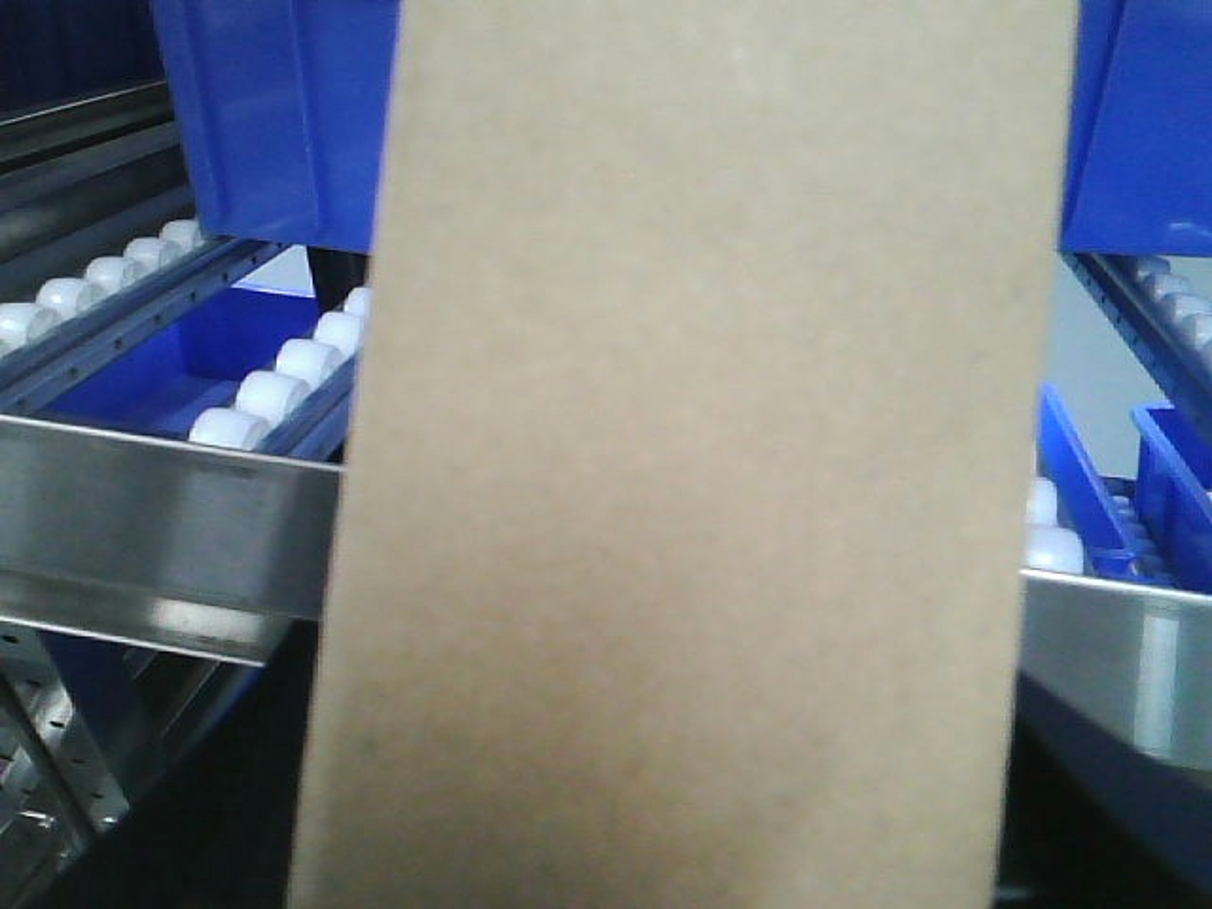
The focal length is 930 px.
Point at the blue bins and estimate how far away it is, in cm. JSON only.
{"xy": [267, 114], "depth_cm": 53.4}
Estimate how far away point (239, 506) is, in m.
0.351
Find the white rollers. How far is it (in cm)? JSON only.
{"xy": [267, 398], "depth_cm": 42.1}
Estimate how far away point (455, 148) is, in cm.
7.6
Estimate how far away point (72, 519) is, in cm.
37.2
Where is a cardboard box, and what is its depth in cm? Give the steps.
Position in the image: (701, 457)
Endpoints: (353, 424), (1030, 486)
Span in the image = sqrt((1030 - 353)^2 + (486 - 424)^2) = 680 px
Real span: about 5.5 cm
Distance = focal length * real span / span in the image = 930 * 5.5 / 680 = 7.5 cm
